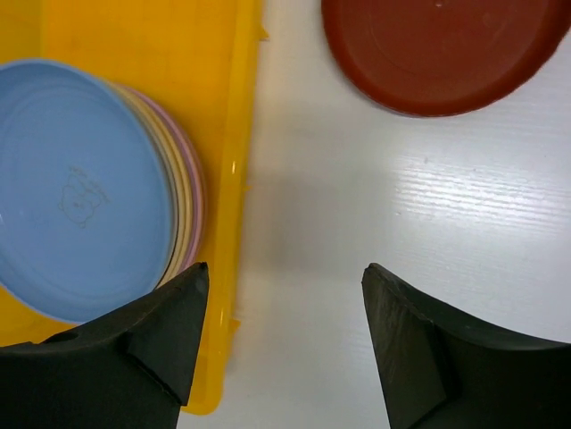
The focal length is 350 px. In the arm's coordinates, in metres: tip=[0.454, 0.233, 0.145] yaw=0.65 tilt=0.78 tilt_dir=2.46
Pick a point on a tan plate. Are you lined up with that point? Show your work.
Tan plate: pixel (144, 112)
Going straight down, the gripper lands at: (329, 225)
Offset right in the image ≈ -0.118 m
Offset up in the image ≈ 0.086 m
Image right, in the arm's axes = (cos(yaw), sin(yaw)) = (cos(0.65), sin(0.65)) = (0.796, 0.605)
Image up, in the arm's axes = (-sin(yaw), cos(yaw)) = (-0.605, 0.796)
Move = offset right × image right + offset up × image up = -0.118 × (0.796, 0.605) + 0.086 × (-0.605, 0.796) = (-0.146, -0.003) m
Goal = tip + move = (0.454, 0.233) + (-0.146, -0.003) = (0.308, 0.230) m
Distance to move = √((-0.146)² + (-0.003)²) = 0.146 m
Lined up (within 0.02 m)? 0.146 ≥ 0.02, so no
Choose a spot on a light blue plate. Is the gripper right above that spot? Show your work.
Light blue plate: pixel (86, 201)
Going straight down, the gripper lands at: (329, 225)
Offset right in the image ≈ -0.189 m
Offset up in the image ≈ 0.023 m
Image right, in the arm's axes = (cos(yaw), sin(yaw)) = (cos(0.65), sin(0.65)) = (0.796, 0.605)
Image up, in the arm's axes = (-sin(yaw), cos(yaw)) = (-0.605, 0.796)
Move = offset right × image right + offset up × image up = -0.189 × (0.796, 0.605) + 0.023 × (-0.605, 0.796) = (-0.164, -0.096) m
Goal = tip + move = (0.454, 0.233) + (-0.164, -0.096) = (0.290, 0.137) m
Distance to move = √((-0.164)² + (-0.096)²) = 0.190 m
Lined up (within 0.02 m)? 0.190 ≥ 0.02, so no
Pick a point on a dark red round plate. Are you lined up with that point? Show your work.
Dark red round plate: pixel (425, 57)
Going straight down, the gripper lands at: (329, 225)
Offset right in the image ≈ 0.073 m
Offset up in the image ≈ 0.129 m
Image right, in the arm's axes = (cos(yaw), sin(yaw)) = (cos(0.65), sin(0.65)) = (0.796, 0.605)
Image up, in the arm's axes = (-sin(yaw), cos(yaw)) = (-0.605, 0.796)
Move = offset right × image right + offset up × image up = 0.073 × (0.796, 0.605) + 0.129 × (-0.605, 0.796) = (-0.020, 0.147) m
Goal = tip + move = (0.454, 0.233) + (-0.020, 0.147) = (0.434, 0.380) m
Distance to move = √((-0.020)² + 0.147²) = 0.148 m
Lined up (within 0.02 m)? 0.148 ≥ 0.02, so no
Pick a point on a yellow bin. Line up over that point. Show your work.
Yellow bin: pixel (187, 53)
Going straight down, the gripper lands at: (329, 225)
Offset right in the image ≈ -0.123 m
Offset up in the image ≈ 0.150 m
Image right, in the arm's axes = (cos(yaw), sin(yaw)) = (cos(0.65), sin(0.65)) = (0.796, 0.605)
Image up, in the arm's axes = (-sin(yaw), cos(yaw)) = (-0.605, 0.796)
Move = offset right × image right + offset up × image up = -0.123 × (0.796, 0.605) + 0.150 × (-0.605, 0.796) = (-0.189, 0.045) m
Goal = tip + move = (0.454, 0.233) + (-0.189, 0.045) = (0.265, 0.278) m
Distance to move = √((-0.189)² + 0.045²) = 0.194 m
Lined up before moving (within 0.02 m)? 0.194 ≥ 0.02, so no
